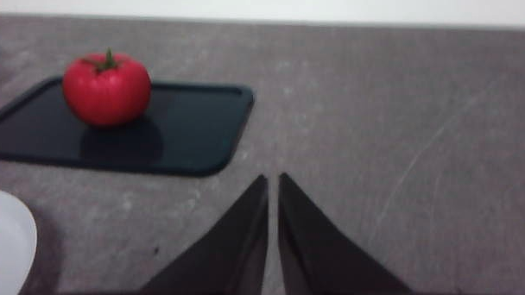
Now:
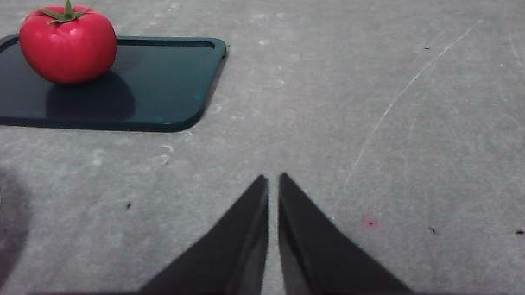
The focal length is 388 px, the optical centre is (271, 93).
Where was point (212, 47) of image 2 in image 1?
[239, 93]
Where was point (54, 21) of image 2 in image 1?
[96, 69]
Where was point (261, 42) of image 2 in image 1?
[286, 91]
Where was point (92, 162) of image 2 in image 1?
[123, 205]
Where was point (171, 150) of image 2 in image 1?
[198, 196]
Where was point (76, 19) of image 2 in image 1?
[115, 67]
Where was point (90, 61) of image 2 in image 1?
[125, 106]
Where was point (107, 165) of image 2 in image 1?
[137, 208]
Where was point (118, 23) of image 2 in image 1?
[151, 69]
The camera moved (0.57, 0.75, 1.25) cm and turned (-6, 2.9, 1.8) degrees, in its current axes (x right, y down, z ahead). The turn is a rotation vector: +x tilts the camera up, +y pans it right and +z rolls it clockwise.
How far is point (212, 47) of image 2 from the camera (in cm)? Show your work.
Match in image 1: (239, 93)
Lens distortion: small
Corrected for the turn = (239, 93) rotated by (6, -2.9, -1.8) degrees = (218, 53)
Shift in x = 218 − 212 = 6 px, too small to triangulate
Depth ≈ 44.2 cm
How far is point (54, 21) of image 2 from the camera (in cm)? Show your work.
Match in image 1: (96, 69)
Lens distortion: small
Corrected for the turn = (96, 69) rotated by (6, -2.9, -1.8) degrees = (68, 33)
Shift in x = 68 − 54 = 14 px
Pixels from centre = 68 − 271 = -203 px
Depth = (focal length × move right − pixels from centre × move ahead) / shift = (388 × 0.57 − (-203) × 1.25) / 14 = (221.16 − (-253.75)) / 14 = 474.91 / 14 = 33.9 cm
